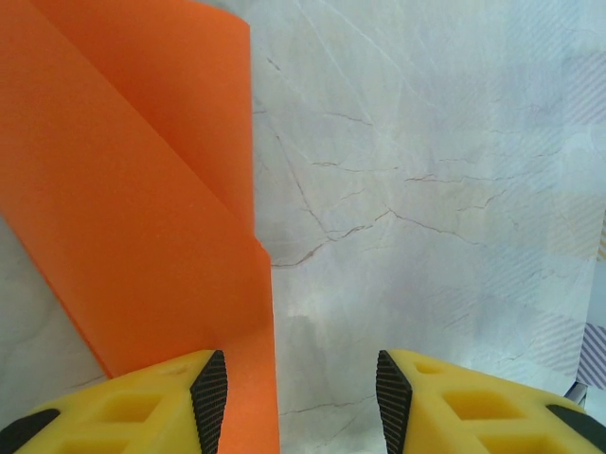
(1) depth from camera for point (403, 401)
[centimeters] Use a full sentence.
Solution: Relative to the camera, point (403, 401) sits at a depth of 7 cm.
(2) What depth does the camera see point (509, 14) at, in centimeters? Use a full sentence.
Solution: The distance from the camera to point (509, 14) is 20 cm.
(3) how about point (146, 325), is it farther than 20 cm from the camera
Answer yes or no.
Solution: no
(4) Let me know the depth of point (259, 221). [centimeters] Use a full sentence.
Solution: The camera is separated from point (259, 221) by 11 cm.
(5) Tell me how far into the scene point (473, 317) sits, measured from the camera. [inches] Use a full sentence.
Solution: From the viewpoint of this photo, point (473, 317) is 9 in away.
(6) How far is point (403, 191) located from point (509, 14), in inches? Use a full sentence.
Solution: In the real scene, point (403, 191) and point (509, 14) are separated by 5 in, point to point.
